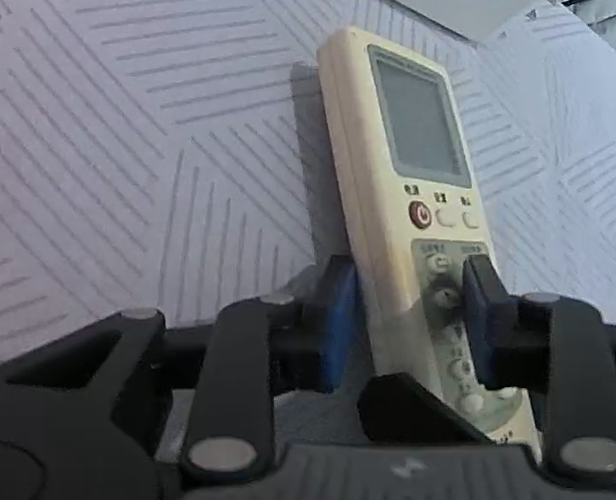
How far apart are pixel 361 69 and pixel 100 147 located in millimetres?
72

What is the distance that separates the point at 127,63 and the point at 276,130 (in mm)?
47

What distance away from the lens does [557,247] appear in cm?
23.4

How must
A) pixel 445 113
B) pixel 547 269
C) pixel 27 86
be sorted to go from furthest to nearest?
1. pixel 547 269
2. pixel 445 113
3. pixel 27 86

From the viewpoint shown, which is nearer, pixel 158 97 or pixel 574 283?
pixel 158 97

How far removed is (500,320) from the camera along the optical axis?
10.7 centimetres

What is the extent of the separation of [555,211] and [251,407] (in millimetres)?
196

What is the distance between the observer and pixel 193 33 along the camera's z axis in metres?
0.174

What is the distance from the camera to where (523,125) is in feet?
0.794

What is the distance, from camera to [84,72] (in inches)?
6.09

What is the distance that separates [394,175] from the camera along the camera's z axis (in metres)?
0.157

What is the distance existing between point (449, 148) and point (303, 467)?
127 millimetres

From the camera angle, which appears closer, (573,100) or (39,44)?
(39,44)

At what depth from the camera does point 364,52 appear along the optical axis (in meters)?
0.166

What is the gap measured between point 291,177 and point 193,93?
0.037 meters

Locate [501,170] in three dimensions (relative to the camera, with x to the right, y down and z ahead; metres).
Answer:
(0.072, -0.029, 0.228)

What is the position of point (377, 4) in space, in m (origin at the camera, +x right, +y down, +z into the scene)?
(0.024, -0.088, 0.215)

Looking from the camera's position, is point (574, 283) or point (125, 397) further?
point (574, 283)

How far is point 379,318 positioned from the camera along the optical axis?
0.151 meters

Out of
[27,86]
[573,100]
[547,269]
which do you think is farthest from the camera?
[573,100]

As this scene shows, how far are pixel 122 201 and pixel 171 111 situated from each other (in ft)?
0.097

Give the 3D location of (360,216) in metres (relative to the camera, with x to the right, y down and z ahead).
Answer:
(0.013, -0.008, 0.157)

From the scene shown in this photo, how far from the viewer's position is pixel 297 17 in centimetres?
19.5
